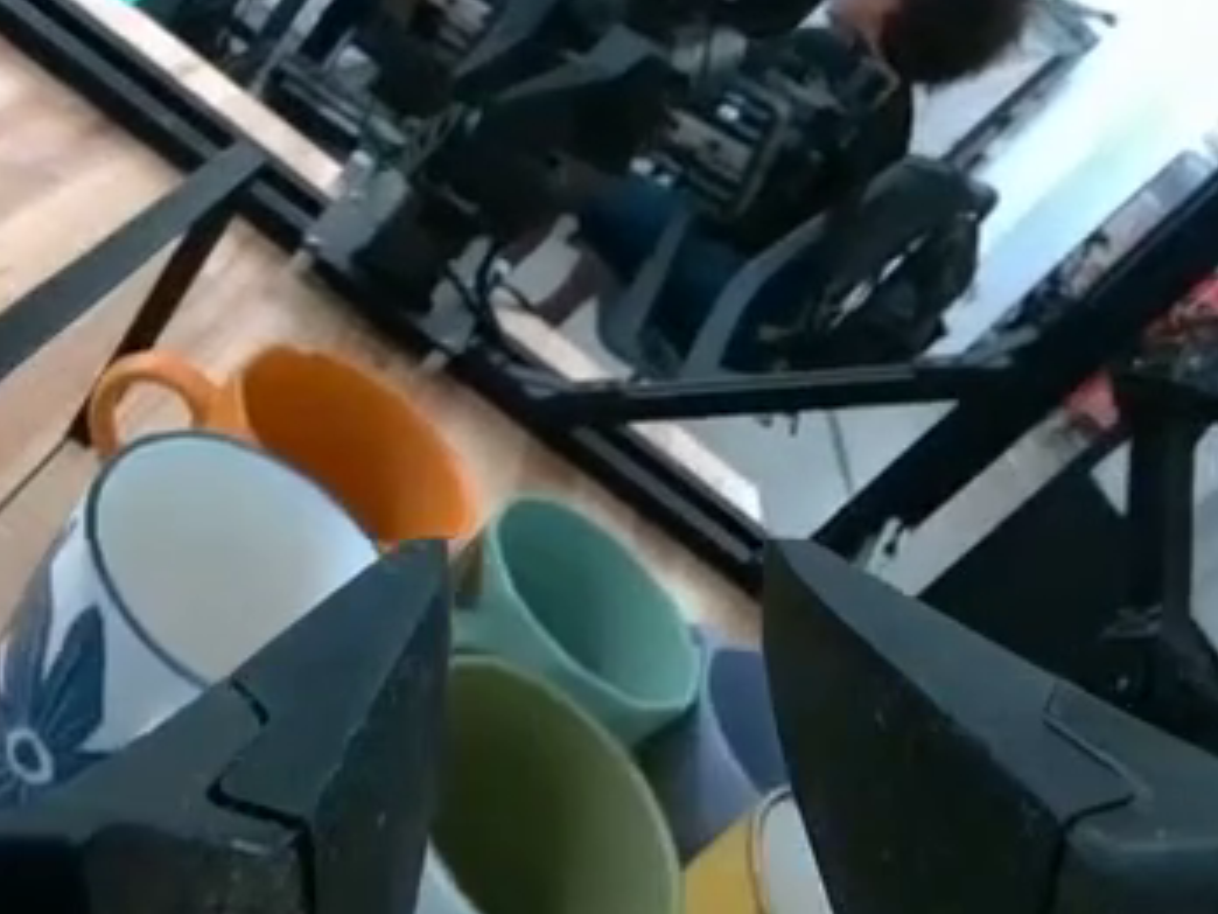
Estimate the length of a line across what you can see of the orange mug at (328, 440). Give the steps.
Real size ≈ 12.1 cm
Endpoints: (111, 367), (476, 490)
Size in pixels = √((476 - 111)² + (490 - 367)²) = 385 px
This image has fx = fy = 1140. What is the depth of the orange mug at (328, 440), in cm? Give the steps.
Depth = focal length × real size / size in pixels = 1140 × 12.1 / 385 = 35.8 cm
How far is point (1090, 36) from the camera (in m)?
4.733
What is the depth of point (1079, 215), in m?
4.789
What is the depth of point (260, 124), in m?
0.866
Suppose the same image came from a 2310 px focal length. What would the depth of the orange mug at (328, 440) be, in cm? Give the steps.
Depth = focal length × real size / size in pixels = 2310 × 12.1 / 385 = 72.6 cm
